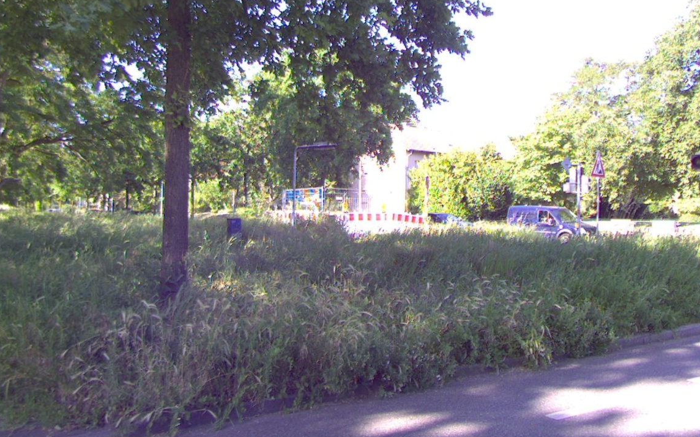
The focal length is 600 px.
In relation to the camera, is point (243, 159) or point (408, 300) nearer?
point (408, 300)

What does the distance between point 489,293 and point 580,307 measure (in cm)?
98

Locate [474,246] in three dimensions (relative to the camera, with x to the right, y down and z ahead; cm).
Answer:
(211, 44, 1039)

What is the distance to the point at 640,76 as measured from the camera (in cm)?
3604

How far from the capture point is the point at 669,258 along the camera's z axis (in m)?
8.91

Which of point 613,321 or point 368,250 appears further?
point 368,250

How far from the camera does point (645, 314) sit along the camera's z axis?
7.34 meters

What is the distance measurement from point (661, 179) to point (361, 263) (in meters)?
33.2

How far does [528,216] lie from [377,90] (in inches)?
842

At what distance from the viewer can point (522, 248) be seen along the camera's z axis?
10.3 m

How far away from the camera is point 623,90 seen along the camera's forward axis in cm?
5680

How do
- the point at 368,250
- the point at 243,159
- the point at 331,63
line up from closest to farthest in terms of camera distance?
the point at 331,63 → the point at 368,250 → the point at 243,159

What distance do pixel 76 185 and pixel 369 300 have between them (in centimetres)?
7803

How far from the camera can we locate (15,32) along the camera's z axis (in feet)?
25.3

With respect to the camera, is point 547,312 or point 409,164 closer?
point 547,312

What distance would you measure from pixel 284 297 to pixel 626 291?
13.7 ft

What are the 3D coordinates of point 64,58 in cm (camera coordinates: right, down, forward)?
(-418, -225, 858)

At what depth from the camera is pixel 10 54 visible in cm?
803

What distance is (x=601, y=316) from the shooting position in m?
7.00

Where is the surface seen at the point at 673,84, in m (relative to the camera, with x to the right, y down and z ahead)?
(16.76, -6.69, 31.84)

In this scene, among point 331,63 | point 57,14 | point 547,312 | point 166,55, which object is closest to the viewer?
point 57,14

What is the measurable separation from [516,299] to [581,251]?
3.10m

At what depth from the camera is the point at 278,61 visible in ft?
21.6
